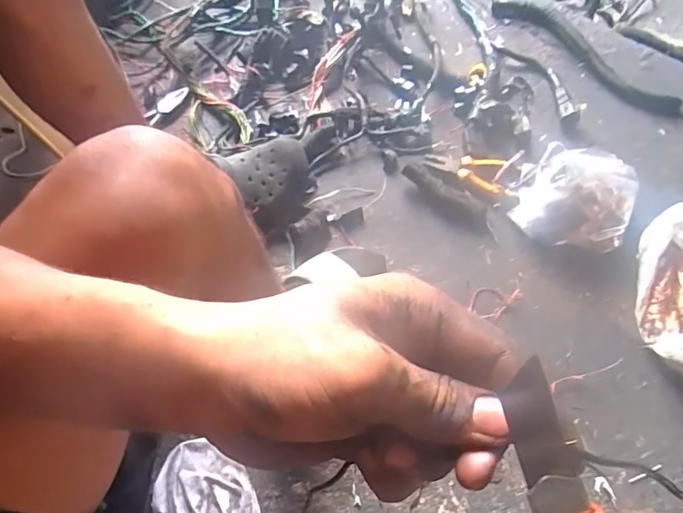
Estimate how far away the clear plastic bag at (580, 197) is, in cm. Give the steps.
Opposite edges: (516, 186), (631, 217)
Actual span ≈ 19.2 cm
Apparent span = √((631 − 516)² + (217 − 186)²) = 119 px
Focal length ≈ 500 px
Distance = focal length × actual span / apparent span = 500 × 19.2 / 119 = 80.7 cm
